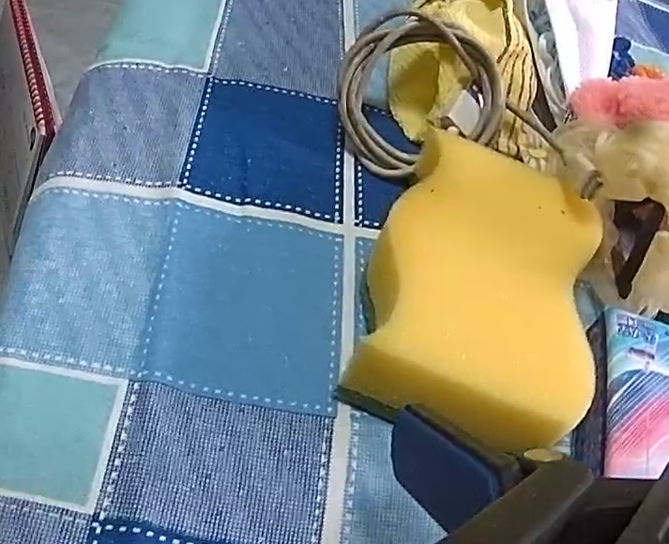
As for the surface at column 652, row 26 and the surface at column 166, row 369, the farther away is the surface at column 652, row 26.
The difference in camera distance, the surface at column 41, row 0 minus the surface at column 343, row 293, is 74.1 centimetres.
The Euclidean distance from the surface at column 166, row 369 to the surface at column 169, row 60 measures 15.1 centimetres.
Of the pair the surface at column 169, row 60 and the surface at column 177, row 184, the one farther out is the surface at column 169, row 60.
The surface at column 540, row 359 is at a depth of 19.4 centimetres.
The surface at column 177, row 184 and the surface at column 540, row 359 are 13.5 centimetres apart.
